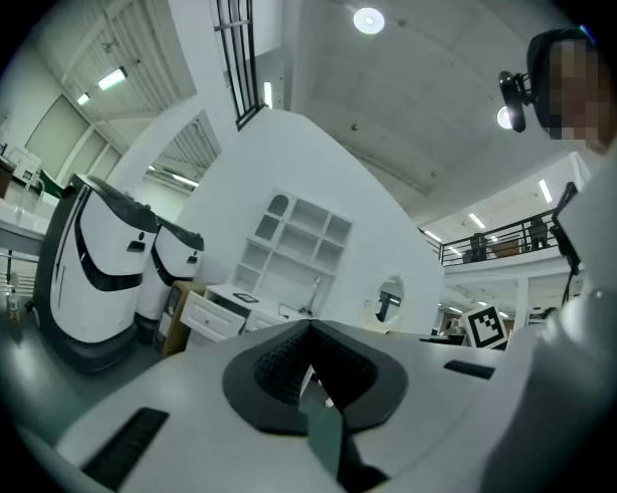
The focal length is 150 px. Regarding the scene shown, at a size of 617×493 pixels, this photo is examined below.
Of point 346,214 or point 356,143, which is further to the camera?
point 356,143

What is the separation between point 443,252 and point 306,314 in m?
4.86

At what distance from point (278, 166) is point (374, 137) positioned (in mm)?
3543

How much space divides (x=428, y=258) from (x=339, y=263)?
1.54 m

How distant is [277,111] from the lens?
2138mm

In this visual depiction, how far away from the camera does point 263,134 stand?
6.533 ft

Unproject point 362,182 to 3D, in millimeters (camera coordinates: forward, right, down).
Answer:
(1988, 763, -914)

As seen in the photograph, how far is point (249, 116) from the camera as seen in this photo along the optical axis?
2.06 m

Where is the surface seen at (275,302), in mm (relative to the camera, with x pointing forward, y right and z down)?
(1552, -349, 603)

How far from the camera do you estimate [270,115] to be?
6.894 ft

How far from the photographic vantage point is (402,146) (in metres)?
3.48

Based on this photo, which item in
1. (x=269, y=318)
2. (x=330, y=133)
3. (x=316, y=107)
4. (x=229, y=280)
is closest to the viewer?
(x=269, y=318)

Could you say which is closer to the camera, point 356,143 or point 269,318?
point 269,318

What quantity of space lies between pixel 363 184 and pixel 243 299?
2026mm

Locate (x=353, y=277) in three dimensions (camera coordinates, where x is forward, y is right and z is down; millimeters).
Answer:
(1707, 519, 364)

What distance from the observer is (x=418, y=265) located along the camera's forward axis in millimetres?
1857

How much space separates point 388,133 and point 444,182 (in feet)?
8.45

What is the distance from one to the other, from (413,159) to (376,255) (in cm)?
410.4

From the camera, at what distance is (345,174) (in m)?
1.98

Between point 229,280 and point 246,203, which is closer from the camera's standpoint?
point 229,280

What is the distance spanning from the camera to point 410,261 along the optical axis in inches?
72.83

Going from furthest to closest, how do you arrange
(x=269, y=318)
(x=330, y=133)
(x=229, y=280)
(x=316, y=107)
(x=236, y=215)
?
(x=330, y=133) > (x=316, y=107) > (x=236, y=215) > (x=229, y=280) > (x=269, y=318)

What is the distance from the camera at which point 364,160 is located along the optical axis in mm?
4433
